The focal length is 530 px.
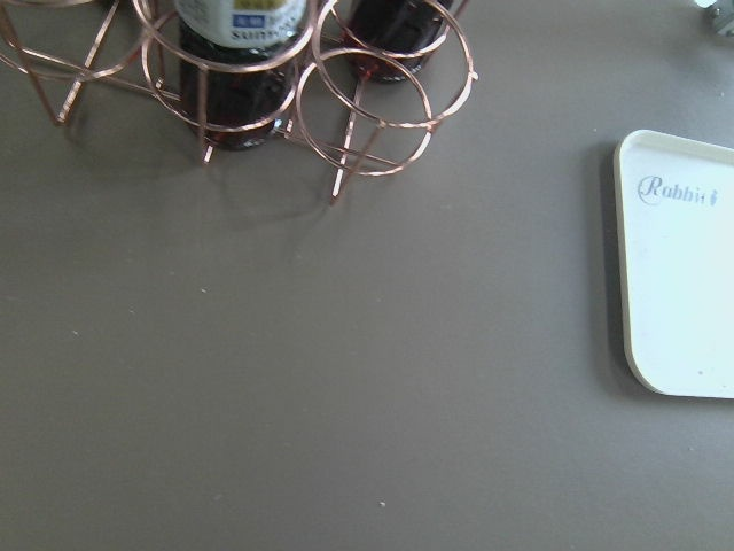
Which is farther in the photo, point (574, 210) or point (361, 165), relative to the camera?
point (574, 210)

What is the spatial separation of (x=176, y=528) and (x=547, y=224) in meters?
0.33

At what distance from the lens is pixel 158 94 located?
0.34 meters

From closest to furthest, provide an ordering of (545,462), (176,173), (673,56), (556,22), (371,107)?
1. (176,173)
2. (545,462)
3. (371,107)
4. (556,22)
5. (673,56)

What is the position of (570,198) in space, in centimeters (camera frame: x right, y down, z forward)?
(16.4, -6.5, 43.1)

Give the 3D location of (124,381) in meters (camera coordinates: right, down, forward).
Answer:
(-0.141, 0.060, 0.310)

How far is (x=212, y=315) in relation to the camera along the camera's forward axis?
33.3 cm

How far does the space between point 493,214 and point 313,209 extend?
0.14m

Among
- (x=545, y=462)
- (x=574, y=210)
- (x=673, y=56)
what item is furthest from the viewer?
(x=673, y=56)

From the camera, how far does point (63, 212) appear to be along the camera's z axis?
1.056 ft

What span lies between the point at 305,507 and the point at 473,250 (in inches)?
8.25

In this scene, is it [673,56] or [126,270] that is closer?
[126,270]

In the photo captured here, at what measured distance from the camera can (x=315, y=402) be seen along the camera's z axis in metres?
0.34

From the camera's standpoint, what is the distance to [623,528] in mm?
377

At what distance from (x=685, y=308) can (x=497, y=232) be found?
0.17m

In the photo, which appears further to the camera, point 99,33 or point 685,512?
point 685,512

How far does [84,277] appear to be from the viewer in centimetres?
31.7

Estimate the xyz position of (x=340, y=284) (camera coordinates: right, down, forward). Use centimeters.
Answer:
(-1.9, 0.4, 36.1)

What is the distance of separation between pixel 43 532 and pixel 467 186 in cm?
34.5

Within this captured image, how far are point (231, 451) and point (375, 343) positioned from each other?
0.11 metres

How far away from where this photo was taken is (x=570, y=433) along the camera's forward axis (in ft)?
1.26

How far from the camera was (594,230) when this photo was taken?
1.411 feet

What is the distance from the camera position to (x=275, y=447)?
0.33m
